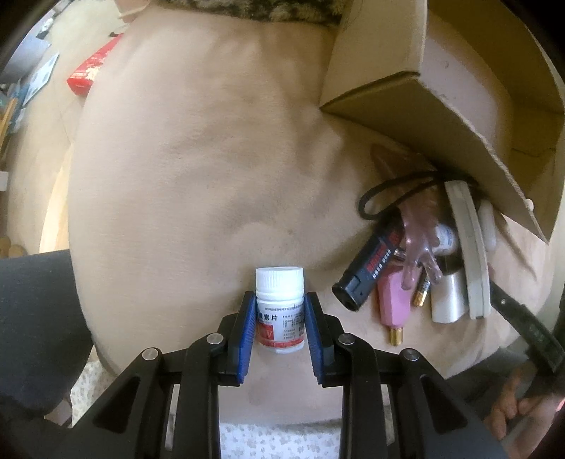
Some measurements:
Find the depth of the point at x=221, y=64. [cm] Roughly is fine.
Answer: about 10 cm
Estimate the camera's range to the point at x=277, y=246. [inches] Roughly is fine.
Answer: about 5 in
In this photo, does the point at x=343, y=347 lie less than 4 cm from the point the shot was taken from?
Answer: no
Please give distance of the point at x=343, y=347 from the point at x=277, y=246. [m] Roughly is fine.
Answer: about 0.06 m
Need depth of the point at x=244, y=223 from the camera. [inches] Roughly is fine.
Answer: about 4 in
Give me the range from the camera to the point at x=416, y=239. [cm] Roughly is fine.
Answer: about 13 cm
